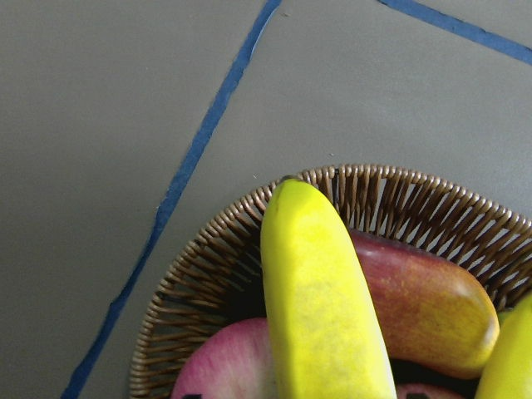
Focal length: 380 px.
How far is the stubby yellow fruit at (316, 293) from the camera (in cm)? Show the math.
True size: about 3.7 cm
Endpoints: (265, 303), (365, 284)
Apparent size = sqrt((365 - 265)^2 + (303 - 284)^2) = 102 px
Distance = focal length * true size / apparent size = 380 * 3.7 / 102 = 13.8 cm
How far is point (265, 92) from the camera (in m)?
0.253
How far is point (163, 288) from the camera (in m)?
0.200
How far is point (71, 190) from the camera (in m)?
0.256
